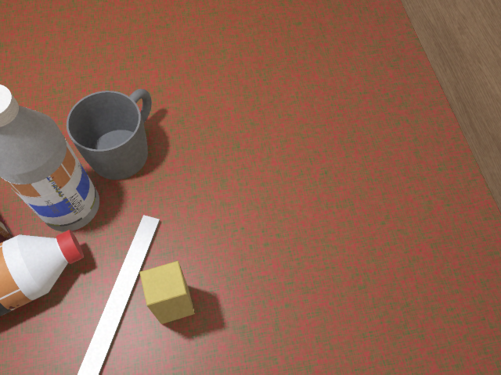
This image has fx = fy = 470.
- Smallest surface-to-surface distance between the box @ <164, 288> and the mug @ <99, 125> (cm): 13 cm
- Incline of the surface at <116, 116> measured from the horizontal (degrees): 86 degrees
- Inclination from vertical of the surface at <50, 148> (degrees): 26 degrees
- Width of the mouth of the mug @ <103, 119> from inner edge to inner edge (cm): 7 cm
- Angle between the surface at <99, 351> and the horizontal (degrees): 0 degrees
